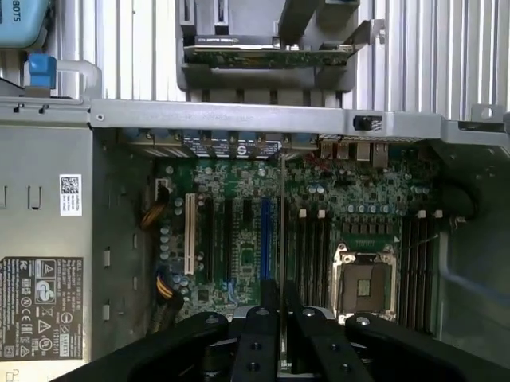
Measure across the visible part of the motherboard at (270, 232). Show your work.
Actual size ≈ 27.6 cm
Edge pixels: (158, 232), (402, 232)
Size in pixels = 402 - 158 = 244 px
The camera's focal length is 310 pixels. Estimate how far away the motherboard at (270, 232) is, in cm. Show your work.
Distance = focal length × actual size / size in pixels = 310 × 27.6 / 244 = 35.1 cm
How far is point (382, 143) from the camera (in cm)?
32.8
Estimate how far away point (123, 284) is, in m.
0.257
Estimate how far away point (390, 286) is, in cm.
36.4
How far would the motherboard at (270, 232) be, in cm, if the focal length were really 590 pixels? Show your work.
Distance = focal length × actual size / size in pixels = 590 × 27.6 / 244 = 66.7 cm
